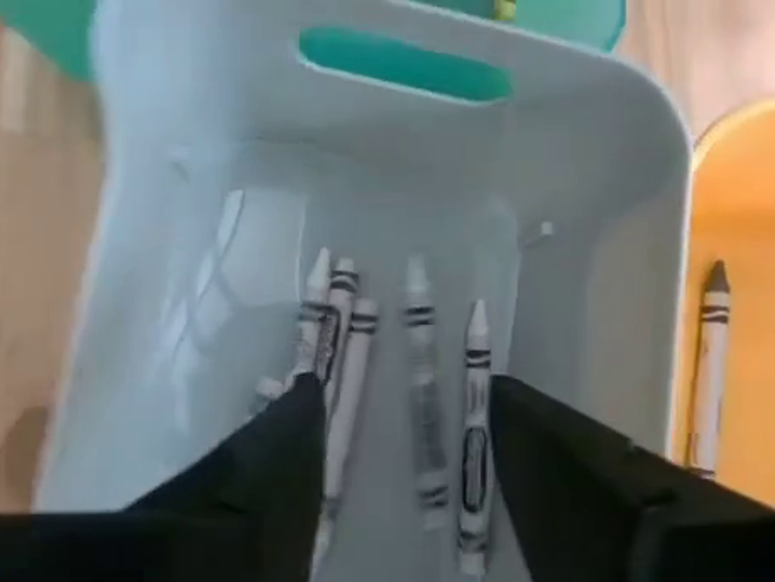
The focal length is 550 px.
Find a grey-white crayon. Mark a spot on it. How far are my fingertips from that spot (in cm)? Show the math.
Where the fingertips would meet: at (417, 397), depth ≈ 10.9 cm
Grey-white crayon: at (427, 417), depth ≈ 19.2 cm
Ahead = object depth - fingertip depth = 19.2 - 10.9 = 8.3 cm
Right of the fingertips ≈ 1.1 cm
Down from the fingertips ≈ 2.1 cm
Distance = √(ahead² + right² + down²) = √(8.3² + 1.1² + 2.1²) = 8.6 cm
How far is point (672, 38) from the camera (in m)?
0.227
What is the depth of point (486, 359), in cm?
19.5
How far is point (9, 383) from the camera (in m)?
0.177
